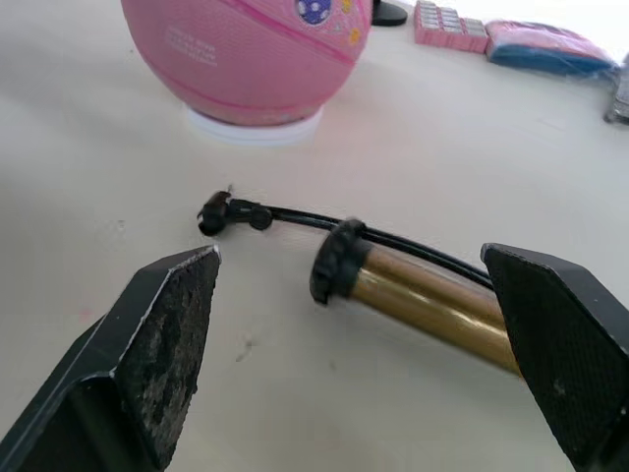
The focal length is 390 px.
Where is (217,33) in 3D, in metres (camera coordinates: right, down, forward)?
(-0.054, -0.110, 0.210)

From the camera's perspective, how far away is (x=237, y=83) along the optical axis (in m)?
0.236

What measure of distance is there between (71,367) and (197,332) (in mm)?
29

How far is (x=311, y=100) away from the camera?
0.267 m

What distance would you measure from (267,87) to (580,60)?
431mm

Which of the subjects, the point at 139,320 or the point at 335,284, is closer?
the point at 139,320

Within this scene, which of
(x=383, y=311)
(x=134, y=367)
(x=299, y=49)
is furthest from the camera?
(x=299, y=49)

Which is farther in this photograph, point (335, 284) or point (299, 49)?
point (299, 49)

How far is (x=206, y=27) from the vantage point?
0.683 ft

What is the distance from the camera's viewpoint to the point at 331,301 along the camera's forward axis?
204 millimetres

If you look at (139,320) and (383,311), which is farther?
(383,311)

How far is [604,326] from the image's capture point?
60mm

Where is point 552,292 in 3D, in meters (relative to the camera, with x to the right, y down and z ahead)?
(0.045, 0.012, 0.072)

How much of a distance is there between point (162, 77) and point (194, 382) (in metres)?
0.226

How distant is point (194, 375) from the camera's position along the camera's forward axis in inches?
3.14

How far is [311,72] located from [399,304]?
160mm

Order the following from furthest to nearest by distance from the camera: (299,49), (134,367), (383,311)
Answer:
(299,49), (383,311), (134,367)

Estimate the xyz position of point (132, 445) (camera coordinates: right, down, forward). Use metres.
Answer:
(-0.029, 0.034, 0.060)

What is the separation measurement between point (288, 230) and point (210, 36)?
11.9 centimetres

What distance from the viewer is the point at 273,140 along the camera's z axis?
303mm

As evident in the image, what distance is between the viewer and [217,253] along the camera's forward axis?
103 millimetres

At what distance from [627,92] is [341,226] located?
0.471 meters

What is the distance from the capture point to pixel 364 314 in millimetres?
203
